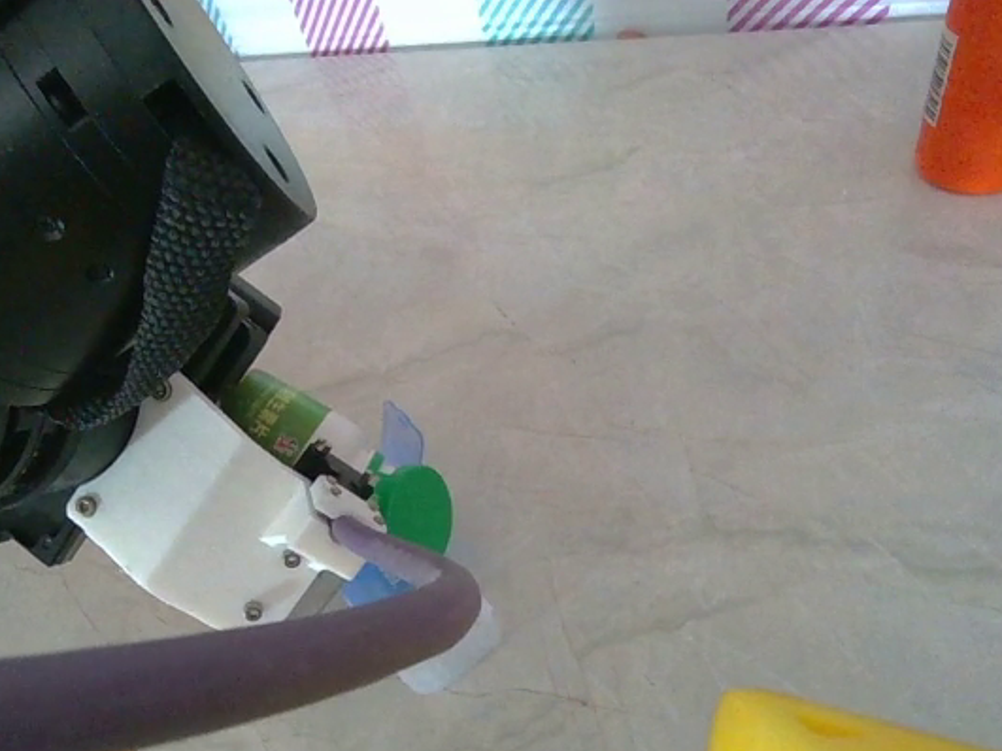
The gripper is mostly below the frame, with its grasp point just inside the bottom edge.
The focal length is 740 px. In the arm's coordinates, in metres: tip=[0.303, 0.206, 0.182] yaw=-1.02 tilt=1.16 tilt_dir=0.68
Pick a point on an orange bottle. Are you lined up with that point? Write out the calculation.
Orange bottle: pixel (968, 129)
Spot straight below the gripper: (416, 733)
Offset right in the picture ≈ 0.206 m
Offset up in the picture ≈ 0.267 m
Picture right, in the arm's axes = (cos(yaw), sin(yaw)) = (cos(-1.02), sin(-1.02)) = (0.523, -0.852)
Picture up, in the arm's axes = (-sin(yaw), cos(yaw)) = (0.852, 0.523)
Move = offset right × picture right + offset up × picture up = 0.206 × (0.523, -0.852) + 0.267 × (0.852, 0.523) = (0.335, -0.036) m
Goal = tip + move = (0.303, 0.206) + (0.335, -0.036) = (0.638, 0.170) m
Length of the move = √(0.335² + (-0.036)²) = 0.337 m
Lined up (within 0.02 m)? 0.337 ≥ 0.02, so no
